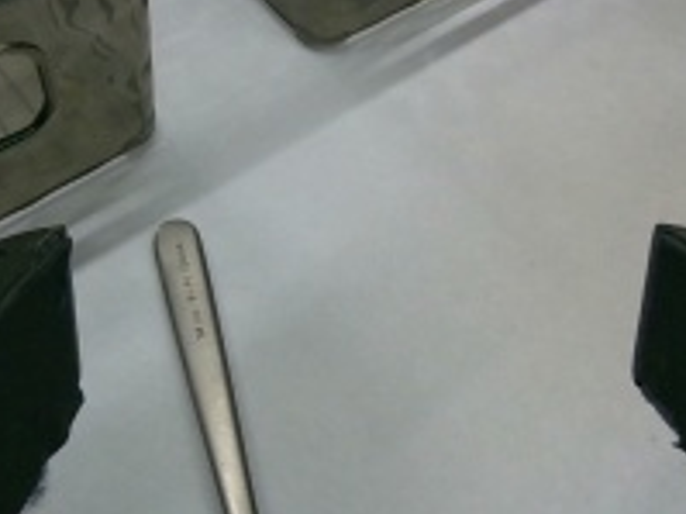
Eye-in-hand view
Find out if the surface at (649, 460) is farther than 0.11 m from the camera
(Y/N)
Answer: Y.
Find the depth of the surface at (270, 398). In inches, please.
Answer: Roughly 7.5 in from the viewpoint.
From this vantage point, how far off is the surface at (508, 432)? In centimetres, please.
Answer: Somewhere near 19.7 cm.
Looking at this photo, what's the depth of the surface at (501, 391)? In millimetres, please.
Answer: 202 mm from the camera.
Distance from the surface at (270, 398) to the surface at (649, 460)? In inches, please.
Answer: Approximately 3.9 in.
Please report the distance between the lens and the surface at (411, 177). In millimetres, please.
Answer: Roughly 233 mm.
